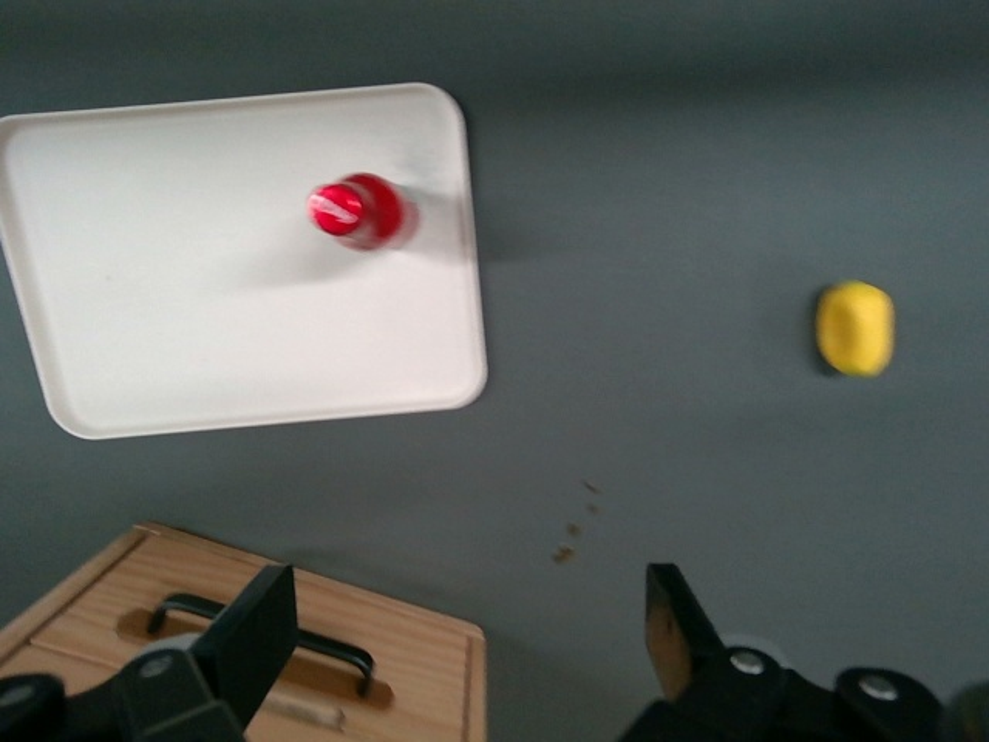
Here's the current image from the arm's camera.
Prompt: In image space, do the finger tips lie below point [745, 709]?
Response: No.

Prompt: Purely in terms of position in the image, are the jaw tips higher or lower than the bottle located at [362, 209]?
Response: Lower.

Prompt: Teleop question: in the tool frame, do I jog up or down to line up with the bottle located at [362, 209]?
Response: up

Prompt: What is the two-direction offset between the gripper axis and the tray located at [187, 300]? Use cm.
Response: left by 25.7; up by 6.8

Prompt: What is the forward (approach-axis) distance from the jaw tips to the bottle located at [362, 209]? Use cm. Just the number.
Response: 21.9

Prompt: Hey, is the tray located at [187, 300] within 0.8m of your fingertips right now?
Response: Yes.

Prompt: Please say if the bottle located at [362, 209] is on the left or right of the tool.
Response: left

